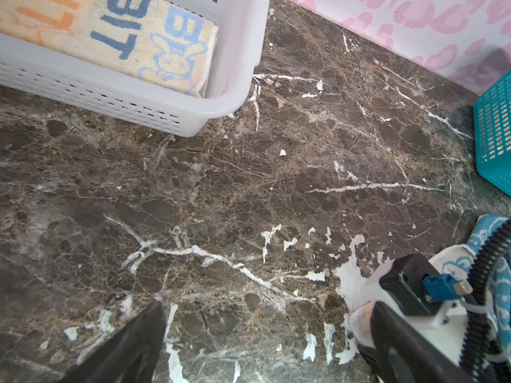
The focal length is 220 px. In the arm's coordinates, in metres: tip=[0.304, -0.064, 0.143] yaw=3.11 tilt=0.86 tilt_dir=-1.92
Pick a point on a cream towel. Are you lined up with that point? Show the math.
Cream towel: at (100, 33)
Going straight down, the gripper lands at: (217, 292)
Error right in the picture ≈ -0.139 m
Error up in the picture ≈ 0.236 m
Picture right, in the arm's axes = (cos(yaw), sin(yaw)) = (cos(3.11), sin(3.11)) = (-1.000, 0.032)
Picture up, in the arm's axes = (-sin(yaw), cos(yaw)) = (-0.032, -1.000)
Move = error right × picture right + error up × picture up = -0.139 × (-1.000, 0.032) + 0.236 × (-0.032, -1.000) = (0.131, -0.240) m
New position = tip + move = (0.304, -0.064) + (0.131, -0.240) = (0.435, -0.304) m
Distance to move = √(0.131² + (-0.240)²) = 0.273 m
Lined up (within 0.02 m)? 0.273 ≥ 0.02, so no
